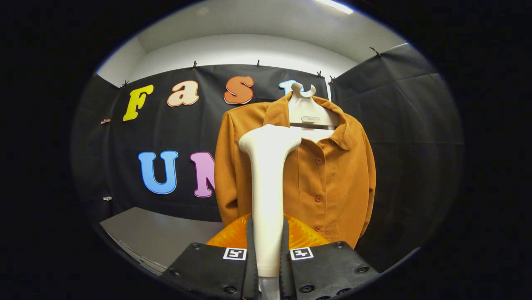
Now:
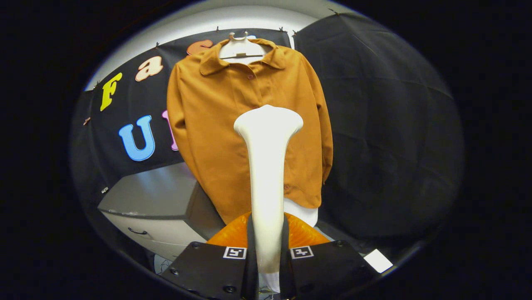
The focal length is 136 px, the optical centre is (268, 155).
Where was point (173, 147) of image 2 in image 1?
[197, 194]
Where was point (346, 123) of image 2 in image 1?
[378, 191]
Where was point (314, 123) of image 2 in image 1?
[363, 208]
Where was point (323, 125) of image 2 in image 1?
[368, 205]
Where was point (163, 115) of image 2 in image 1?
[192, 158]
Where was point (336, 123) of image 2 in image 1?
hidden
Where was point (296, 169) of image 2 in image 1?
hidden
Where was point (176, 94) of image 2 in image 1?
[225, 162]
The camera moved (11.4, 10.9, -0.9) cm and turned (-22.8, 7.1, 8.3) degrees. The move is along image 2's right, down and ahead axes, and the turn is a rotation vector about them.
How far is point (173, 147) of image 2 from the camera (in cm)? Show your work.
Same point in image 1: (197, 194)
Lens distortion: too large to triangulate
Estimated depth ~ 73.7 cm
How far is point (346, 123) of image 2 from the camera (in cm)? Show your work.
Same point in image 1: (378, 191)
Lens distortion: too large to triangulate
Estimated depth ~ 66.6 cm
